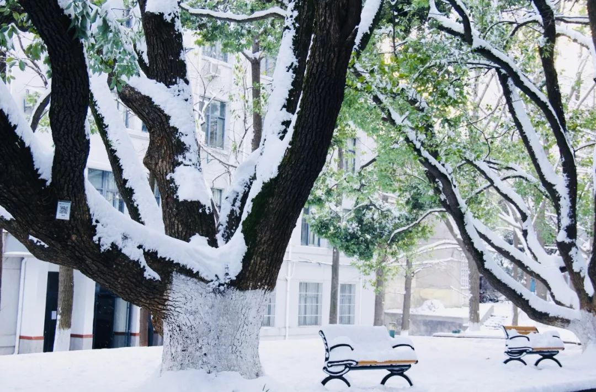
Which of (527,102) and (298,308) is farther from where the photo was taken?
(298,308)

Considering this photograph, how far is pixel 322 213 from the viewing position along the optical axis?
21672mm

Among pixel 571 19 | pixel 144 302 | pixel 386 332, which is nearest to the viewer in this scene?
pixel 144 302

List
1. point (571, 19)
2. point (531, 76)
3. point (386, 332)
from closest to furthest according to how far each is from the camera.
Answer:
point (386, 332)
point (571, 19)
point (531, 76)

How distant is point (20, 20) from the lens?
289 inches

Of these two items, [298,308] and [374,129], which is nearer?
[374,129]

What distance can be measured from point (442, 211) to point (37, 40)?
12002mm

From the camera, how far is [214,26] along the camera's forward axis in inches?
522

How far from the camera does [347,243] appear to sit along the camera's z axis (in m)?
21.2

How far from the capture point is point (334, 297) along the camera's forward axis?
23.5 meters

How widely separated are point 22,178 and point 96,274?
1.39 meters

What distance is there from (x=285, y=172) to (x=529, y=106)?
728 inches

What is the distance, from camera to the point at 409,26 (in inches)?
526

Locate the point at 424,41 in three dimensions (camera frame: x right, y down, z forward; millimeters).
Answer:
(2575, -3161, 12844)

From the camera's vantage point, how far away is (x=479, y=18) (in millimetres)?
12914

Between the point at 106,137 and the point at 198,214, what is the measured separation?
1.54 m

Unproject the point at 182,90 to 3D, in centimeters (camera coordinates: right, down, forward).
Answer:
(-149, -136, 812)

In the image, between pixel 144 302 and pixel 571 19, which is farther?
pixel 571 19

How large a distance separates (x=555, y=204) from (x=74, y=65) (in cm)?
1078

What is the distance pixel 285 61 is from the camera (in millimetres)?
8141

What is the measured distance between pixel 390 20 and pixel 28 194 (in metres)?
9.17

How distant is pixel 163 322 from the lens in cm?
750

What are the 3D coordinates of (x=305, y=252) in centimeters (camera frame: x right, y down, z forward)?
(35, 263, 2919)
